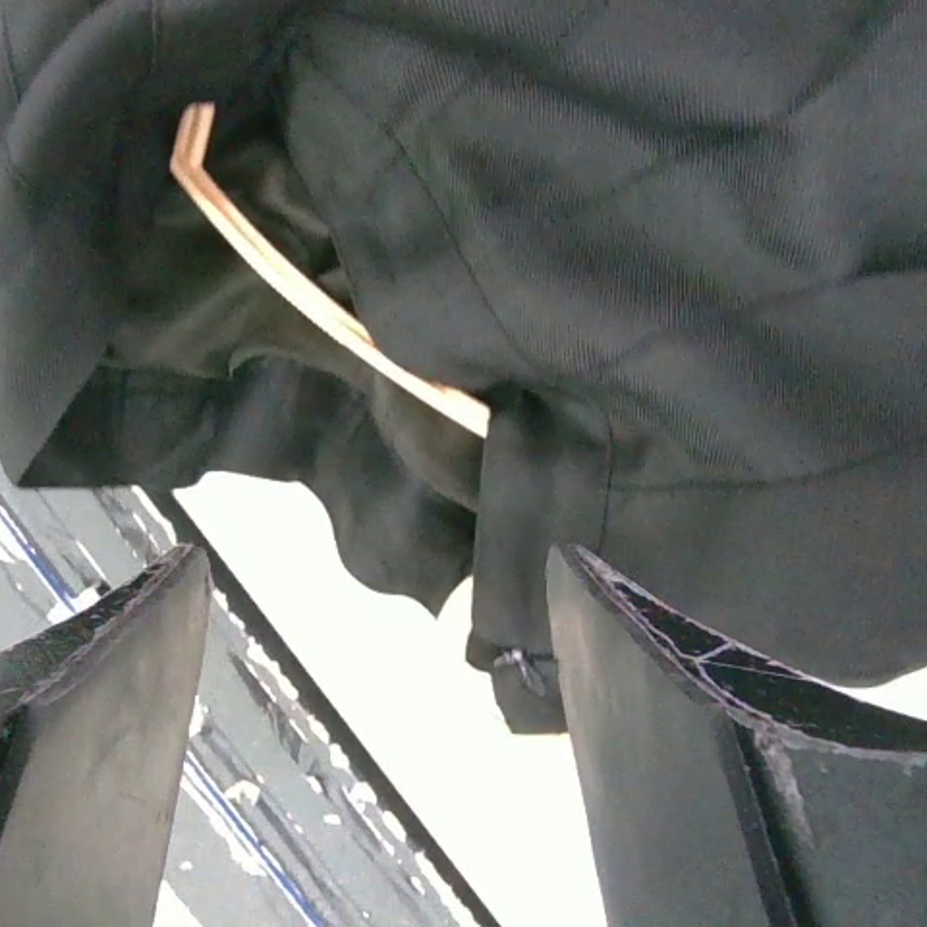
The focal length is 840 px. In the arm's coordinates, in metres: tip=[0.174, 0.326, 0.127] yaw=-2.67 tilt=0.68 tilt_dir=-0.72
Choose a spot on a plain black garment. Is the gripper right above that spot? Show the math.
Plain black garment: at (783, 240)
Spot straight below the gripper: (476, 441)
Gap right in the picture ≈ 0.073 m
Gap up in the picture ≈ 0.056 m
Picture right, in the arm's axes = (cos(yaw), sin(yaw)) = (cos(-2.67), sin(-2.67)) = (-0.891, -0.454)
Picture up, in the arm's axes = (-sin(yaw), cos(yaw)) = (0.454, -0.891)
Move = gap right × picture right + gap up × picture up = 0.073 × (-0.891, -0.454) + 0.056 × (0.454, -0.891) = (-0.040, -0.083) m
Goal = tip + move = (0.174, 0.326) + (-0.040, -0.083) = (0.134, 0.243) m
Distance to move = √((-0.040)² + (-0.083)²) = 0.092 m
Lined up (within 0.02 m)? 0.092 ≥ 0.02, so no
